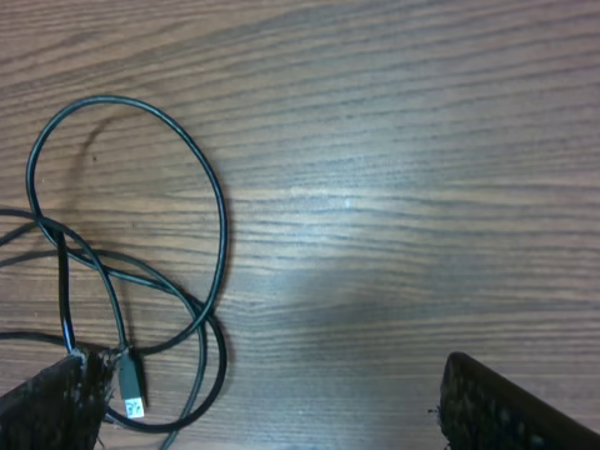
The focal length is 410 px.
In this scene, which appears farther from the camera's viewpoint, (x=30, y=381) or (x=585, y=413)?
(x=585, y=413)

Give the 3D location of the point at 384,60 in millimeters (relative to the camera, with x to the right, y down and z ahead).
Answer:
(53, -104, 257)

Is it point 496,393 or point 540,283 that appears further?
point 540,283

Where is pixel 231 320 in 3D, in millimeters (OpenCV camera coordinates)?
(-44, 62, 261)

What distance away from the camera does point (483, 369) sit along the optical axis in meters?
0.08

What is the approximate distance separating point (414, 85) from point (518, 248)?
116 millimetres

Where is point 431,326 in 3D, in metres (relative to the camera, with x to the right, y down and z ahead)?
(0.079, 0.061, 0.248)

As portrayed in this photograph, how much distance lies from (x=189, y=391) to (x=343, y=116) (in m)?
0.20

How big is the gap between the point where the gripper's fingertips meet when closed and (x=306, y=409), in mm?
178

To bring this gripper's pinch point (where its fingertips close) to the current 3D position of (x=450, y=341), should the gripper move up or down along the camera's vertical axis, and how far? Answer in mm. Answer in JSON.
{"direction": "down", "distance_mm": 35}

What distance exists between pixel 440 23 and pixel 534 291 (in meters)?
0.17

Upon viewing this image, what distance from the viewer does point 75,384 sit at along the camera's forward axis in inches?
3.09

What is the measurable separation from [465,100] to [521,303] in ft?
0.41

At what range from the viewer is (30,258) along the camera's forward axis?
27.8 centimetres

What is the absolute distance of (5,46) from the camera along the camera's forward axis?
0.945 feet

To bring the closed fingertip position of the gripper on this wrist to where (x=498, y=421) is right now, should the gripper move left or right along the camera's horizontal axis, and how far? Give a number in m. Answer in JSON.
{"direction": "right", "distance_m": 0.039}

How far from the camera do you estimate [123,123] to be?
0.902 feet

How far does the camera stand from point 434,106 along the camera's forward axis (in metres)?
0.25

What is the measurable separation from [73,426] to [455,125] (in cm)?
24.4

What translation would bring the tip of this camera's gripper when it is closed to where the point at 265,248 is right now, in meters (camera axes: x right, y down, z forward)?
(-0.018, -0.020, 0.166)

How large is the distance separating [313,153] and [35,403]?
21.4 cm

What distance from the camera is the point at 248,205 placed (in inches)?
10.35

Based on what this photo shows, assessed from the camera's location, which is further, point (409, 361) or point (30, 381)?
point (409, 361)

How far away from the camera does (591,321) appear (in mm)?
239

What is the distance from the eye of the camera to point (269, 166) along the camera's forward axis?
26.2 cm
